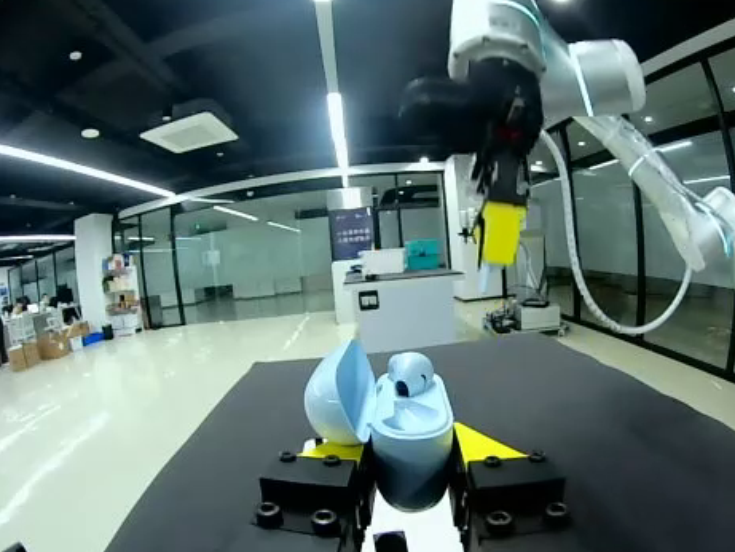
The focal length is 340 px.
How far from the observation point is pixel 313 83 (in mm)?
3041

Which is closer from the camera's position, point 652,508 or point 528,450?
point 652,508

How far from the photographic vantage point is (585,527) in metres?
0.160

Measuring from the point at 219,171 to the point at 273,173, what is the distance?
916 mm

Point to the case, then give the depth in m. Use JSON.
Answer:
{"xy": [405, 429], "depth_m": 0.091}

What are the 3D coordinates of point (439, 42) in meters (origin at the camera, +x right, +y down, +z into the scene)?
(0.527, -2.071, 2.388)

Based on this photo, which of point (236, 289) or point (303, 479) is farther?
point (236, 289)

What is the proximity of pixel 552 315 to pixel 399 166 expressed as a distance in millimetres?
3397

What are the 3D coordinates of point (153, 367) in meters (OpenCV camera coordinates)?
(-2.321, 0.896, 2.961)

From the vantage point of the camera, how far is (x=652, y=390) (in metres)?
0.332

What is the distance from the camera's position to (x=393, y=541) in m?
0.160

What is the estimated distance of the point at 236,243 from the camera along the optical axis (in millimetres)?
5136

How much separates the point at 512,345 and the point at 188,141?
3.883 metres

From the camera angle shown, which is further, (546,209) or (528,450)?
(546,209)

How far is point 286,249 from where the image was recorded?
5158 mm

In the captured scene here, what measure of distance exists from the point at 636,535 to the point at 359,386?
0.247 m

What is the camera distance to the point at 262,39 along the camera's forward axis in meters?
2.185

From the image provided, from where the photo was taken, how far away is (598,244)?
278.4 centimetres
